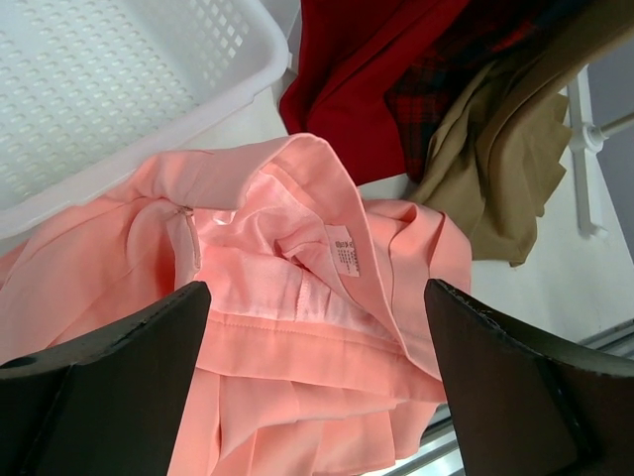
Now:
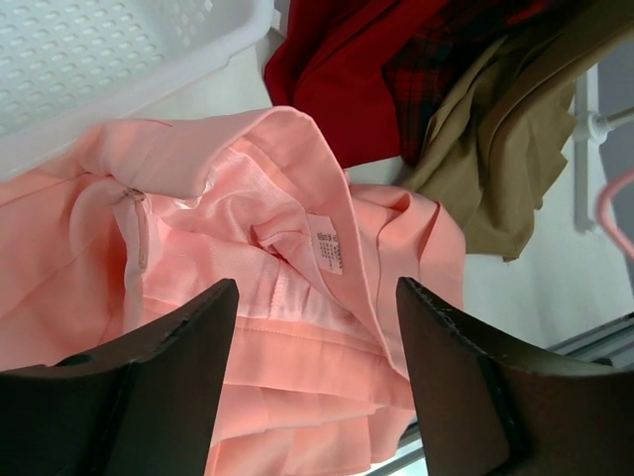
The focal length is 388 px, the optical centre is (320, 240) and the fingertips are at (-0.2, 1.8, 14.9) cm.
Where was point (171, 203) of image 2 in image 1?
[209, 220]
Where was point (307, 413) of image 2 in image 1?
[334, 405]
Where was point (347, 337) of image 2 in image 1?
[366, 337]
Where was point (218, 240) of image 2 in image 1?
[248, 253]
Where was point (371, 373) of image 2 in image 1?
[391, 370]
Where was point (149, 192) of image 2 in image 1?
[199, 208]
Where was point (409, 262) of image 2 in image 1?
[420, 268]
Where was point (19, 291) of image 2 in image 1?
[86, 299]
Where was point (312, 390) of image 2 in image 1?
[337, 384]
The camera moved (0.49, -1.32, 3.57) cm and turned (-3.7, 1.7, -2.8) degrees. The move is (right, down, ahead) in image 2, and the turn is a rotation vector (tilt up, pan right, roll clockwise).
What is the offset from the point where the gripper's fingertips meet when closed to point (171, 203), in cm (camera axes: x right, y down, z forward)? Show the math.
Same point in image 1: (209, 220)
Lens distortion: small
With the camera's turn undone = (209, 220) rotated by (3.7, -1.7, 2.8) degrees = (197, 189)
Disparity in x = 197 - 171 = 26 px
Pixels from centre = 197 - 320 = -123 px
Depth = (focal length × move right - pixels from centre × move ahead) / disparity = (388 × 0.49 - (-123) × 3.57) / 26 = (190.12 - (-439.11)) / 26 = 629.23 / 26 = 24.2 cm
Right of the camera = (x - centre x) × depth / focal length = (171 - 320) × 24.2 / 388 = -9.3 cm
Down from the camera = (y - centre y) × depth / focal length = (203 - 240) × 24.2 / 388 = -2.3 cm
From the fingertips = (right, down, depth) - fingertips = (-9.3, -2.3, 24.2) - (-0.2, 1.8, 14.9) = (-9.1, -4.1, 9.3) cm
Is that point where the fingertips would close? no
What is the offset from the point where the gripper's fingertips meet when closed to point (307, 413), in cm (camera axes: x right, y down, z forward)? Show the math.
Same point in image 1: (334, 405)
Lens distortion: small
With the camera's turn undone = (334, 405) rotated by (3.7, -1.7, 2.8) degrees = (315, 376)
Disparity in y = 376 - 413 = -37 px
Pixels from centre = 376 - 240 = 136 px
Depth = (focal length × move down - pixels from centre × move ahead) / disparity = (388 × (-1.32) - 136 × 3.57) / (-37) = (-512.16 - 485.52) / (-37) = -997.68 / (-37) = 27.0 cm
Right of the camera = (x - centre x) × depth / focal length = (307 - 320) × 27.0 / 388 = -0.9 cm
Down from the camera = (y - centre y) × depth / focal length = (413 - 240) × 27.0 / 388 = 12.0 cm
From the fingertips = (right, down, depth) - fingertips = (-0.9, 12.0, 27.0) - (-0.2, 1.8, 14.9) = (-0.7, 10.2, 12.1) cm
Is that point where the fingertips would close? no
